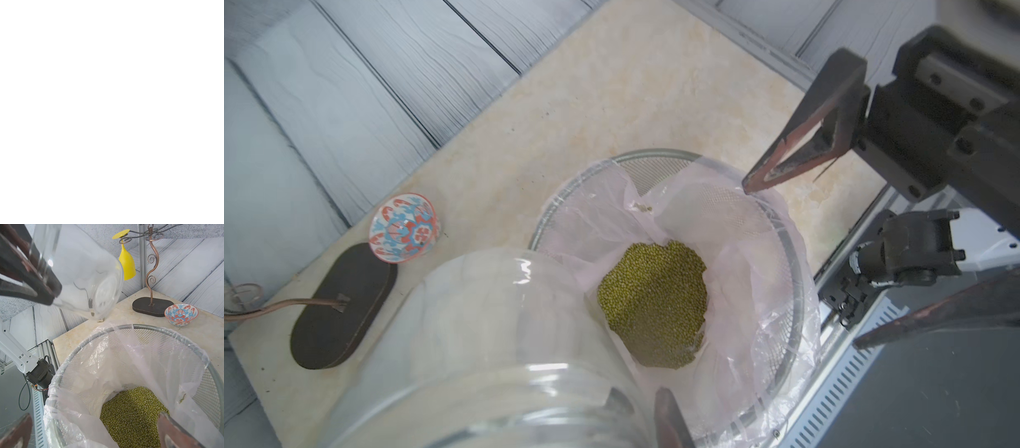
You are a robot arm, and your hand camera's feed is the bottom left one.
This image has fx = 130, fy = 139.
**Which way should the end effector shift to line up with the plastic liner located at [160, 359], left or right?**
right

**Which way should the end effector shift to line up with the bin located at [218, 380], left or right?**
right

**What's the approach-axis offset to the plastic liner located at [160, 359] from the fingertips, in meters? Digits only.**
0.148

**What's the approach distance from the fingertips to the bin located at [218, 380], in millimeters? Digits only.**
56

